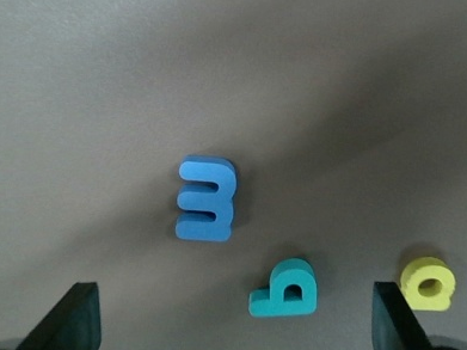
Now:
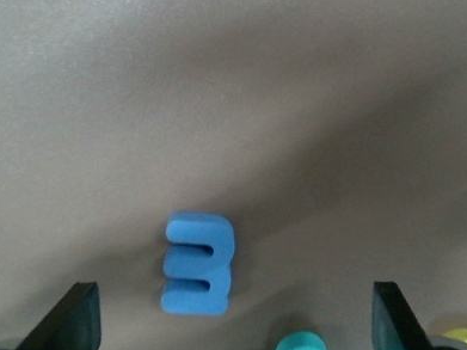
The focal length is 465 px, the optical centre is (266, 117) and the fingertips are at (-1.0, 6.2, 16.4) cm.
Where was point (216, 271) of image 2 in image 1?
[220, 205]
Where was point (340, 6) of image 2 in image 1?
out of view
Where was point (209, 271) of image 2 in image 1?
[215, 205]
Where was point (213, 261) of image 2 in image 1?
[218, 196]
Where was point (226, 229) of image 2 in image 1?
[229, 170]
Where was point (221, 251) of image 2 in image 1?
[225, 188]
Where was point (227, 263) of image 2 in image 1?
[230, 198]
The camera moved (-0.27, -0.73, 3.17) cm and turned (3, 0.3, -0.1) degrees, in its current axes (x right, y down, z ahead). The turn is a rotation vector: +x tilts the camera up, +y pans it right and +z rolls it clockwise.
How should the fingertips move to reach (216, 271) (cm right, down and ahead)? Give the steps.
Match in image 1: (220, 205)
Lens distortion: small
Corrected for the turn = (220, 205) rotated by (-3, -0.3, 0.1) degrees = (217, 230)
Parallax in y = 230 - 271 = -41 px
Pixels from centre = 230 - 117 = 113 px
Depth = (focal length * move down - pixels from centre * move ahead) / parallax = (465 * (-0.73) - 113 * 3.17) / (-41) = (-339.45 - 358.21) / (-41) = -697.66 / (-41) = 17.0 cm
Right of the camera = (x - centre x) * depth / focal length = (216 - 266) * 17.0 / 465 = -1.8 cm
Down from the camera = (y - centre y) * depth / focal length = (271 - 117) * 17.0 / 465 = 5.6 cm
From the fingertips = (right, down, depth) - fingertips = (-1.8, 5.6, 17.0) - (-1.0, 6.2, 16.4) = (-0.8, -0.6, 0.6) cm
If I closed now, would that point be between the fingertips? maybe
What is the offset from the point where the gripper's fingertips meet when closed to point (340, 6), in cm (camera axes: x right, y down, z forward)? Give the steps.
Match in image 1: out of view, so can't triangulate
Estimated depth ~ 15.3 cm
Right of the camera = (x - centre x) * depth / focal length = (340 - 266) * 15.3 / 465 = 2.4 cm
Down from the camera = (y - centre y) * depth / focal length = (6 - 117) * 15.3 / 465 = -3.7 cm
From the fingertips = (right, down, depth) - fingertips = (2.4, -3.7, 15.3) - (-1.0, 6.2, 16.4) = (3.4, -9.9, -1.1) cm
If I closed now, would that point be between the fingertips? no
